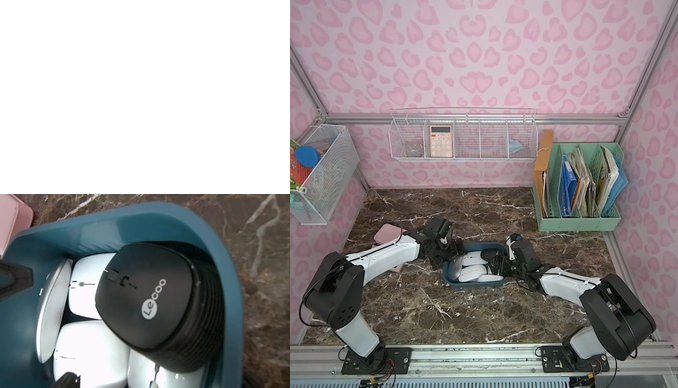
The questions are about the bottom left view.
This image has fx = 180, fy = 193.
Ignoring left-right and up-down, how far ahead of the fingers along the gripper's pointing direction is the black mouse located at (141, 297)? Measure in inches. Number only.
1.2
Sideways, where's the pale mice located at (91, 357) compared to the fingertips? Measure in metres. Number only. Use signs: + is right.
-0.050
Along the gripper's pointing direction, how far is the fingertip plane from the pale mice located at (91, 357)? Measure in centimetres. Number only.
4.3
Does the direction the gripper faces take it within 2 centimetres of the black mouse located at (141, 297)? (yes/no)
no
